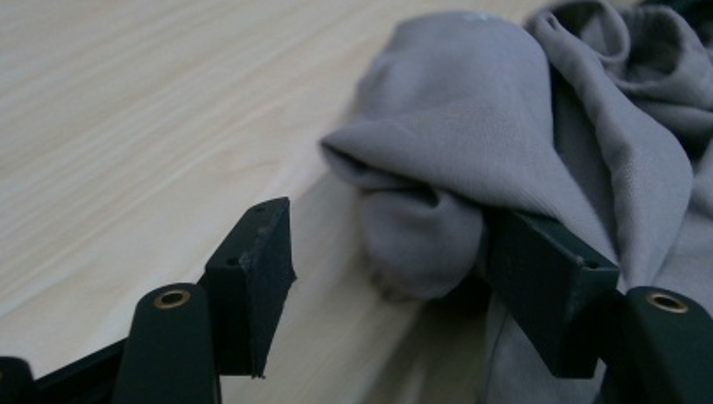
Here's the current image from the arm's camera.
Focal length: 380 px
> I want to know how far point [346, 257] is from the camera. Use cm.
The depth is 15.5 cm.
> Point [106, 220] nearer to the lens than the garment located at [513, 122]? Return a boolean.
false
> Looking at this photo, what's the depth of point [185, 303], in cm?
Point [185, 303] sits about 6.6 cm away.
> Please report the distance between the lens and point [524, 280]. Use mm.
Point [524, 280] sits about 82 mm away.
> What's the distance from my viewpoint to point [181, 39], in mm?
That's 225 mm.
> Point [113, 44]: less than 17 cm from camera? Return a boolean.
false
